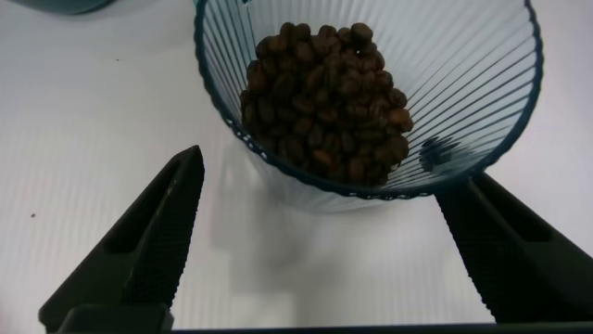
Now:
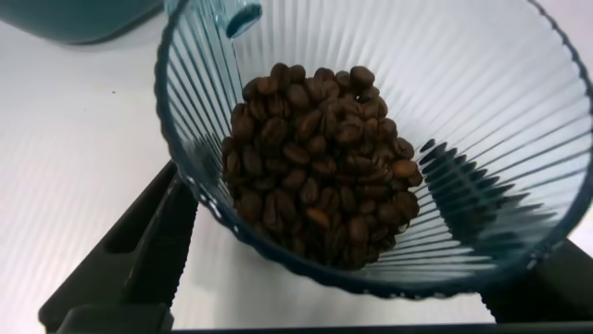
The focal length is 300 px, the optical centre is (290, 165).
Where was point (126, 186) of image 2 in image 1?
[144, 148]
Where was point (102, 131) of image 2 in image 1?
[113, 99]
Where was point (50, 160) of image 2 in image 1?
[71, 129]
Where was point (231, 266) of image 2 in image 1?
[245, 211]
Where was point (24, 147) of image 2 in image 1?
[45, 118]
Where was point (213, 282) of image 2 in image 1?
[231, 225]
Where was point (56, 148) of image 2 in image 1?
[75, 118]
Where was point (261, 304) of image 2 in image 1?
[274, 241]
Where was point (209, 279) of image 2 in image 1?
[227, 223]
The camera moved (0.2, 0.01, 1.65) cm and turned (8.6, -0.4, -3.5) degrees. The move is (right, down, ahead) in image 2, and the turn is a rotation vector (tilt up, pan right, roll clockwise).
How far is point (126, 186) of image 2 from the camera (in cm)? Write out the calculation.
Match in image 1: (144, 148)
Lens distortion: small
Corrected for the turn = (144, 148) rotated by (-8.6, 0.4, 3.5) degrees = (146, 184)
Shift in x = 146 - 126 = 20 px
Pixels from centre = 146 - 290 = -144 px
Depth = (focal length * move right - pixels from centre * move ahead) / shift = (300 * 0.2 - (-144) * 1.65) / 20 = (60 - (-237.6)) / 20 = 297.6 / 20 = 14.9 cm
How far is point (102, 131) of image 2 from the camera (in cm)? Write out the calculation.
Match in image 1: (113, 99)
Lens distortion: small
Corrected for the turn = (113, 99) rotated by (-8.6, 0.4, 3.5) degrees = (123, 135)
Shift in x = 123 - 102 = 21 px
Pixels from centre = 123 - 290 = -167 px
Depth = (focal length * move right - pixels from centre * move ahead) / shift = (300 * 0.2 - (-167) * 1.65) / 21 = (60 - (-275.55)) / 21 = 335.55 / 21 = 16.0 cm
